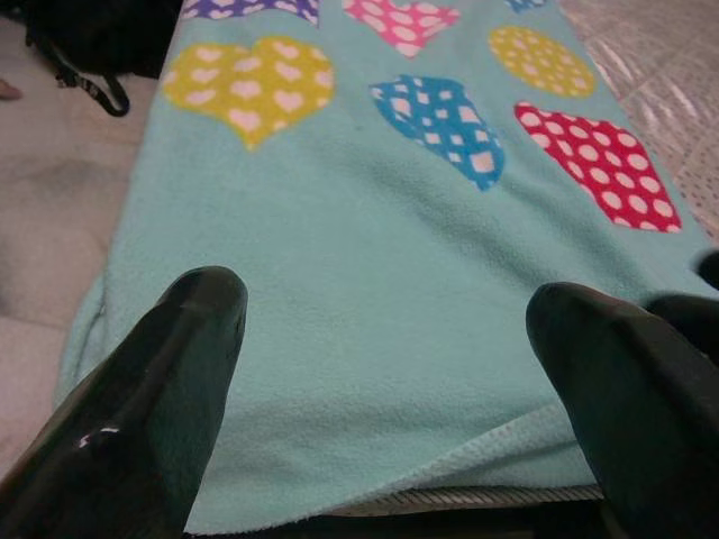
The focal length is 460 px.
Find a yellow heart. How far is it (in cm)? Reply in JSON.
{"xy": [263, 89], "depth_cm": 33.2}
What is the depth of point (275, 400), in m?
0.21
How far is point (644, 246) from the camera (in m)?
0.36
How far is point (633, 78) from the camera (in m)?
0.60
